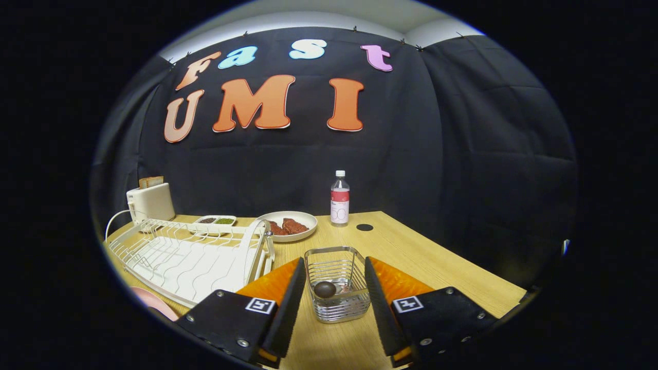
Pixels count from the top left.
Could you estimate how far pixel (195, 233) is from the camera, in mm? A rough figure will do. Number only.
352
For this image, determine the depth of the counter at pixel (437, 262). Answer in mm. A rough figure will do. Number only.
279
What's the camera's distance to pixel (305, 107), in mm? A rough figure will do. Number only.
619
